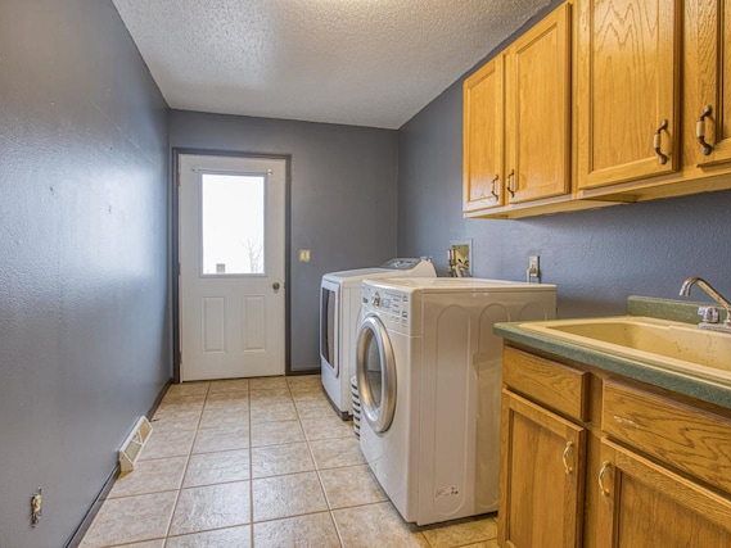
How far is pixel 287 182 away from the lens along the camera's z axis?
3.84m

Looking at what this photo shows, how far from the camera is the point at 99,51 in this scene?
187 cm

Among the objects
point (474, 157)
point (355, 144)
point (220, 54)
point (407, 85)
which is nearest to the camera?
point (474, 157)

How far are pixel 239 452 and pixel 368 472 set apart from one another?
77 cm

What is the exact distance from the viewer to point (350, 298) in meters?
2.85

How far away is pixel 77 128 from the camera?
5.29ft

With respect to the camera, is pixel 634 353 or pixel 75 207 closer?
pixel 634 353

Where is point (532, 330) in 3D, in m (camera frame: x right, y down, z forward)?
(0.53, 0.18, 1.31)

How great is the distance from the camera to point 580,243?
1878mm

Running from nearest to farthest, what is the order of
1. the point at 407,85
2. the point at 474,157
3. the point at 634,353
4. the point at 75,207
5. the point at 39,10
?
the point at 634,353
the point at 39,10
the point at 75,207
the point at 474,157
the point at 407,85

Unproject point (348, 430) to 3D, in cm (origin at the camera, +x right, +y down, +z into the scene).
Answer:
(-11, 101, 270)

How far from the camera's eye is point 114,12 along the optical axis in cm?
210

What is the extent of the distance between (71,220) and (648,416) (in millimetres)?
1910

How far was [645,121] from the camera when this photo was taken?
1.20 metres

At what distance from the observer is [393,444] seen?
179cm

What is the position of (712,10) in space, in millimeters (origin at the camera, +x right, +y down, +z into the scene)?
(855, -649, 1023)

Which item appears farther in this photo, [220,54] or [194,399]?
[194,399]

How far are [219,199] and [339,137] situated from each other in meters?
1.25

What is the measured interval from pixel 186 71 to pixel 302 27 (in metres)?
1.04

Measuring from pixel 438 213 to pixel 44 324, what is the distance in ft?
8.38

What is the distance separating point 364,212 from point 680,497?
3.41 metres

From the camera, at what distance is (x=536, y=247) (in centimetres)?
217

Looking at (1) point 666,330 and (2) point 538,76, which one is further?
(2) point 538,76
